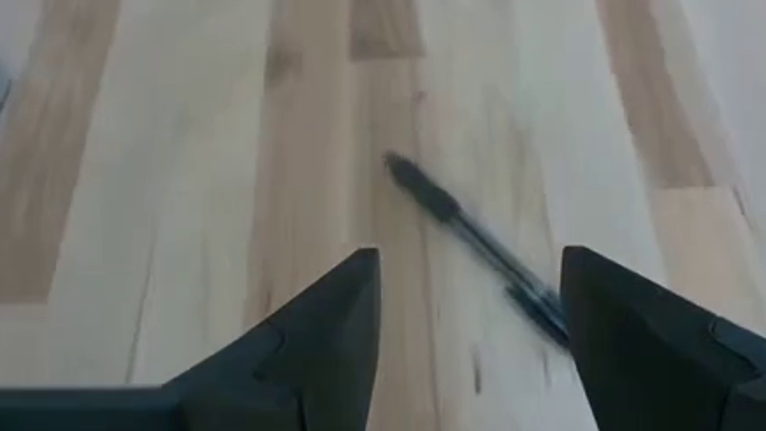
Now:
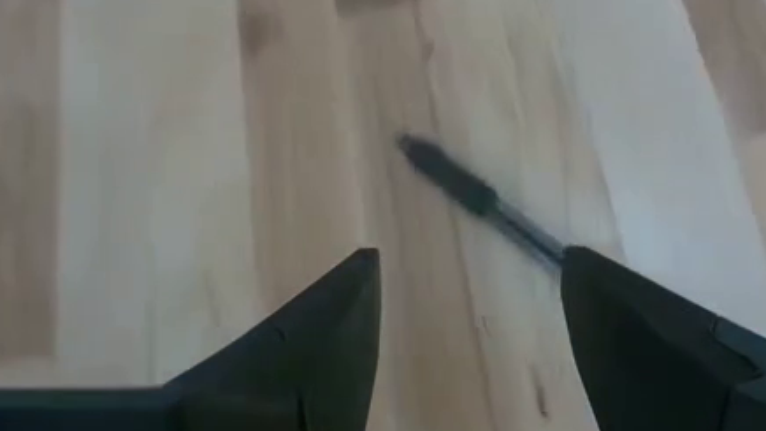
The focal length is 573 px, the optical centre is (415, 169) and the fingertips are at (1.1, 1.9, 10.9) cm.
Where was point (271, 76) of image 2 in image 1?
[287, 101]
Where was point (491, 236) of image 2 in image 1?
[451, 241]
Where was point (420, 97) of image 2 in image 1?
[407, 130]
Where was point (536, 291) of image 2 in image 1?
[485, 287]
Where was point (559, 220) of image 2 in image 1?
[509, 236]
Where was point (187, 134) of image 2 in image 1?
[206, 138]
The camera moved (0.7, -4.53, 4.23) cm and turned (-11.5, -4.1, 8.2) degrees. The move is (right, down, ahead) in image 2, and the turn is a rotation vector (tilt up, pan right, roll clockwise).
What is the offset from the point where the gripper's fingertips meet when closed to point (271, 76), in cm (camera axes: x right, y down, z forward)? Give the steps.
Same point in image 1: (287, 101)
Lens distortion: small
Corrected for the turn = (287, 101) rotated by (11.5, 4.1, -8.2) degrees = (308, -1)
Parallax in y = -1 - 76 = -77 px
Pixels from centre = -1 - 169 = -170 px
Depth = (focal length · move down - pixels from centre · move ahead) / parallax = (573 · (-4.53) - (-170) · 4.23) / (-77) = (-2595.69 - (-719.1)) / (-77) = -1876.59 / (-77) = 24.4 cm
Right of the camera = (x - centre x) · depth / focal length = (271 - 415) · 24.4 / 573 = -6.1 cm
Down from the camera = (y - centre y) · depth / focal length = (76 - 169) · 24.4 / 573 = -4.0 cm
From the fingertips = (right, down, depth) - fingertips = (-6.1, -4.0, 24.4) - (1.1, 1.9, 10.9) = (-7.2, -5.9, 13.5) cm
Would the fingertips close on that exact spot? no
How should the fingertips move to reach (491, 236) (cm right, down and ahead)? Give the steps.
Same point in image 1: (451, 241)
Lens distortion: small
Corrected for the turn = (451, 241) rotated by (11.5, 4.1, -8.2) degrees = (494, 117)
Parallax in y = 117 - 236 = -119 px
Pixels from centre = 117 - 169 = -52 px
Depth = (focal length · move down - pixels from centre · move ahead) / parallax = (573 · (-4.53) - (-52) · 4.23) / (-119) = (-2595.69 - (-219.96)) / (-119) = -2375.73 / (-119) = 20.0 cm
Right of the camera = (x - centre x) · depth / focal length = (491 - 415) · 20.0 / 573 = 2.7 cm
Down from the camera = (y - centre y) · depth / focal length = (236 - 169) · 20.0 / 573 = 2.3 cm
From the fingertips = (right, down, depth) - fingertips = (2.7, 2.3, 20.0) - (1.1, 1.9, 10.9) = (1.6, 0.4, 9.1) cm
Would the fingertips close on that exact spot? no
